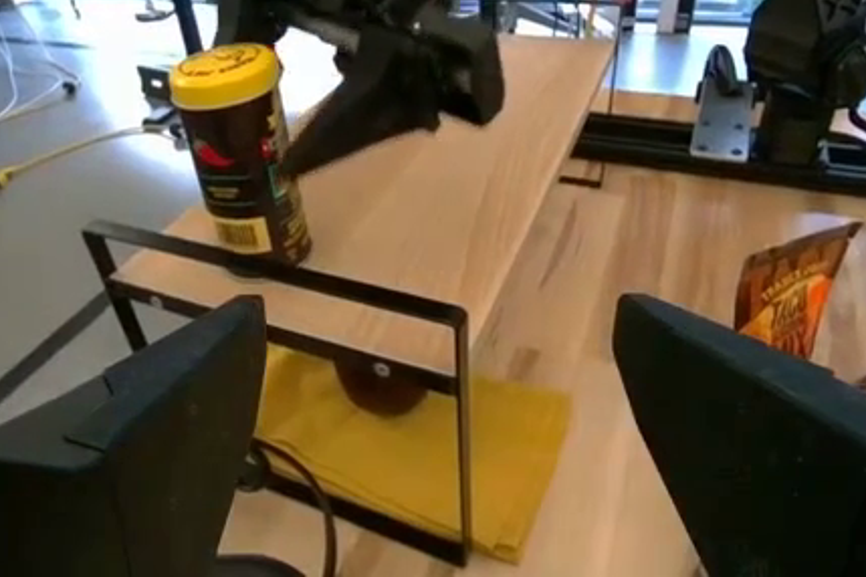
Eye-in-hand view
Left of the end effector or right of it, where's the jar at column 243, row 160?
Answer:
left
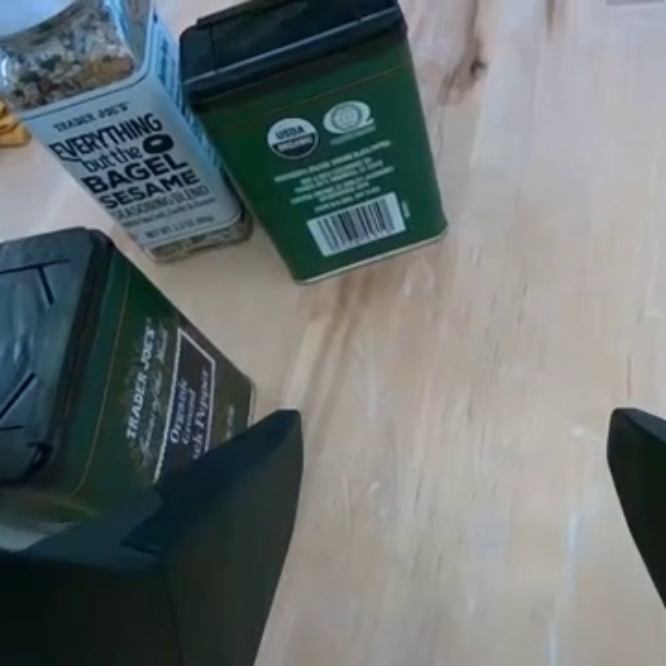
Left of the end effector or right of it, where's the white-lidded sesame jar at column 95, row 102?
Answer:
left
